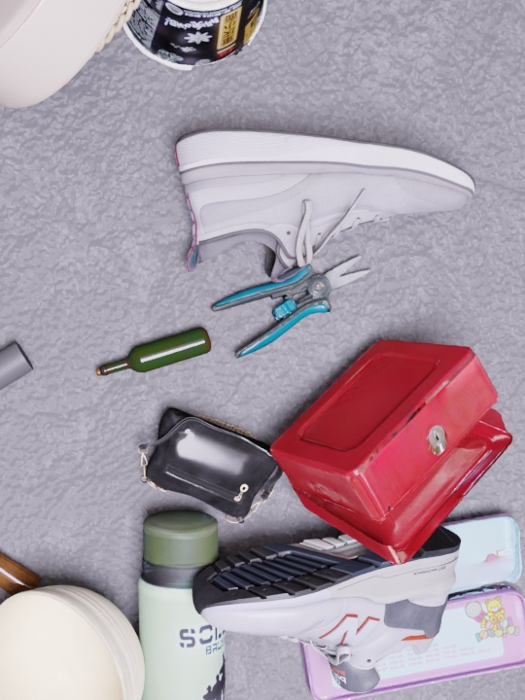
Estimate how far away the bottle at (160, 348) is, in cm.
80.0
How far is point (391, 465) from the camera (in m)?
0.683
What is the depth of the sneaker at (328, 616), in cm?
74.7
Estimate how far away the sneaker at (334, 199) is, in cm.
77.5
